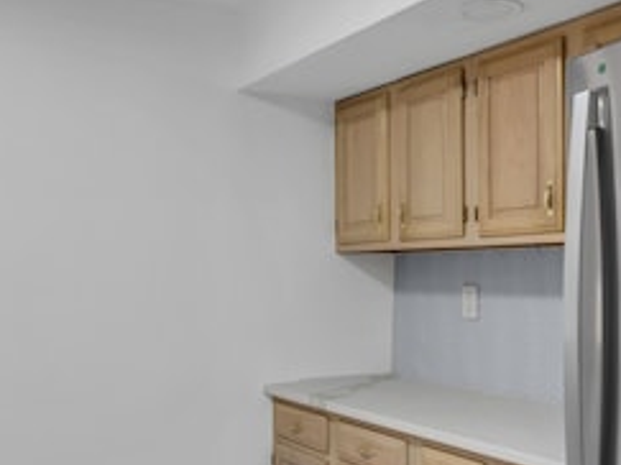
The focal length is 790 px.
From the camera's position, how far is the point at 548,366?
2.66 m

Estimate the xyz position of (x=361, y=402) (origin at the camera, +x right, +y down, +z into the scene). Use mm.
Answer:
(164, 576, 2672)

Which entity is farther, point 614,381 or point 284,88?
point 284,88

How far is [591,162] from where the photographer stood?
1.47 meters

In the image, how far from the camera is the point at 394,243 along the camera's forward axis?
2902mm

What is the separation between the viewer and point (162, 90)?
289 cm

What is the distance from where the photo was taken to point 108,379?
2.73 m

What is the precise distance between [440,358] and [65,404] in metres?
1.43

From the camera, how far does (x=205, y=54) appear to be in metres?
2.99

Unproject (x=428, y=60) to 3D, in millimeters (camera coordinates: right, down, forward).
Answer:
(374, -561, 2683)

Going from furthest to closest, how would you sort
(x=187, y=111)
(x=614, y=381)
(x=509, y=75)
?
(x=187, y=111), (x=509, y=75), (x=614, y=381)

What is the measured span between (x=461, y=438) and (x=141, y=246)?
1.32m

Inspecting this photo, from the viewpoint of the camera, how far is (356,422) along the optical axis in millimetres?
2591

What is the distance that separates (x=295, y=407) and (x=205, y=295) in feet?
1.75

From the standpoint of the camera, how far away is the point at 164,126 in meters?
2.89

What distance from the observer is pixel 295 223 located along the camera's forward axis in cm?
317

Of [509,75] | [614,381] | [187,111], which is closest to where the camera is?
[614,381]

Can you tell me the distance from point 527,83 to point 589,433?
1256 mm

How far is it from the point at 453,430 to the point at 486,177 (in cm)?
79

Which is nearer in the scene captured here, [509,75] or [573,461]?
[573,461]

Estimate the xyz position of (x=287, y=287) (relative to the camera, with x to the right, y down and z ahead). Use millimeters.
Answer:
(-101, 221, 3132)

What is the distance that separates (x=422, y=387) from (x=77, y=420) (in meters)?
1.30
